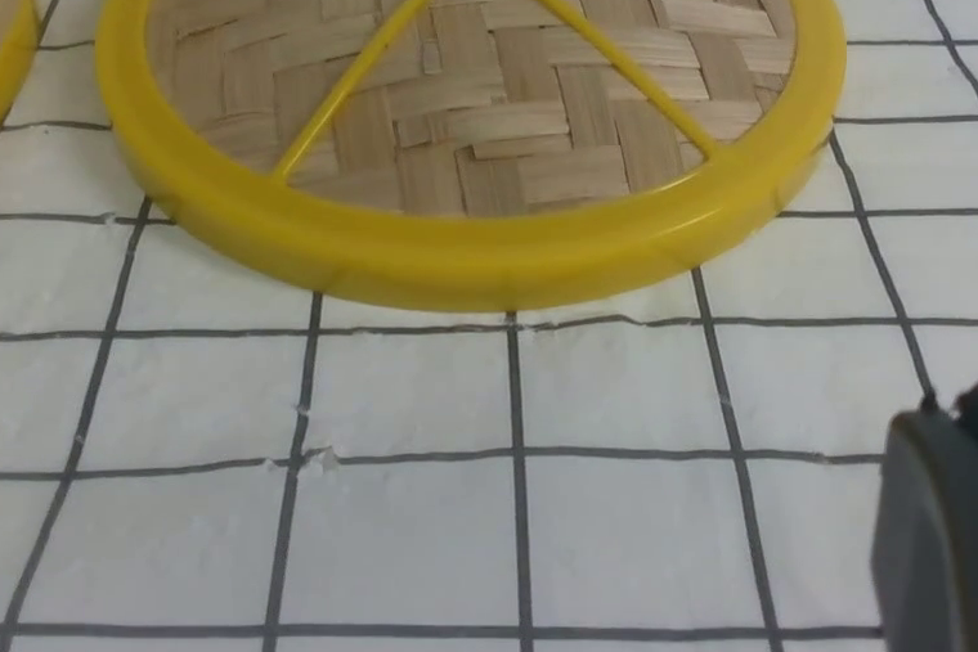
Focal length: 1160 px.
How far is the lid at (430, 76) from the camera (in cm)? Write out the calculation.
True span ≈ 20.8 cm
Opposite edges: (97, 76), (843, 76)
Span in the image = 843 − 97 = 746 px
Distance = focal length × true span ÷ span in the image = 1160 × 20.8 ÷ 746 = 32.3 cm
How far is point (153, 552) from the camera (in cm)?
24.0
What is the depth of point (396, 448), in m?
0.259
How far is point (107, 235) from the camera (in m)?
0.307
